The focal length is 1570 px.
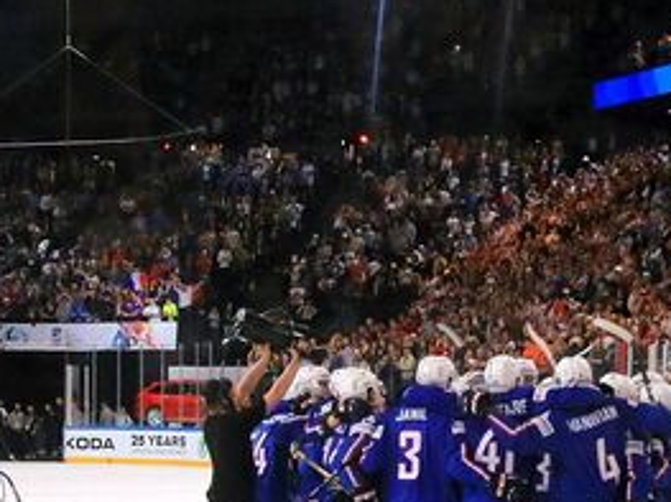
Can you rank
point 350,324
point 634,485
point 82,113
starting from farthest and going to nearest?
1. point 82,113
2. point 350,324
3. point 634,485

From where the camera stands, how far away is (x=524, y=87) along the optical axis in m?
34.1

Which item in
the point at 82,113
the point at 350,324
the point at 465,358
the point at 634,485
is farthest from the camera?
the point at 82,113

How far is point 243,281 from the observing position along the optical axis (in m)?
32.2

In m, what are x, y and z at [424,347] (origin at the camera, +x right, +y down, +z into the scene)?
(1.52, 1.66, 27.05)

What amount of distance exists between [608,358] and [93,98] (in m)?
19.2

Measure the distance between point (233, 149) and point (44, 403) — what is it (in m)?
7.54

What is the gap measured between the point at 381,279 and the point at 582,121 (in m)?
6.05

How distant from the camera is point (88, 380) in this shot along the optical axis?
100.0ft

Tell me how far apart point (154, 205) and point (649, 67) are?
35.9 feet

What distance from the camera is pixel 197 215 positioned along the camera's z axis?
3399 centimetres

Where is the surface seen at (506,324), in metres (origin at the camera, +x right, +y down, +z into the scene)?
(2.84, 1.24, 26.41)

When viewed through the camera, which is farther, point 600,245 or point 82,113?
point 82,113

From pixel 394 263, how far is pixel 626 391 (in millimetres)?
22397

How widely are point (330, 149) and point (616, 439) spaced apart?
26.2m

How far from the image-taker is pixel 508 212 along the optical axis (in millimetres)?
31031

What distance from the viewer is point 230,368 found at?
28.0m

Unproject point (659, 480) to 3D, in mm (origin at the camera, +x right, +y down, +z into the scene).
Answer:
(1776, 1264, 8752)

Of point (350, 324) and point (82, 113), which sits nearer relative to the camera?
point (350, 324)

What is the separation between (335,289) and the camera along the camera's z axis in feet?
102

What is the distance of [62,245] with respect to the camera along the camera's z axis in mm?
34190

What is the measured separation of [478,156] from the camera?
32.8m

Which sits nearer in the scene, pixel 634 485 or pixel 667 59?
pixel 634 485
